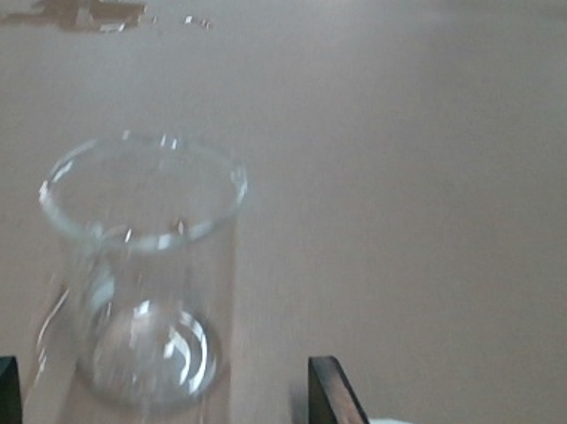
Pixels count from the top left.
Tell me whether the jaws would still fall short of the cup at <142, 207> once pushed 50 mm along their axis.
Yes.
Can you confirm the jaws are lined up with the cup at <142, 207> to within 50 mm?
Yes.
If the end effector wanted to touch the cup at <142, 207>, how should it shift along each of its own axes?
13 mm to the left, 32 mm up and 78 mm forward.
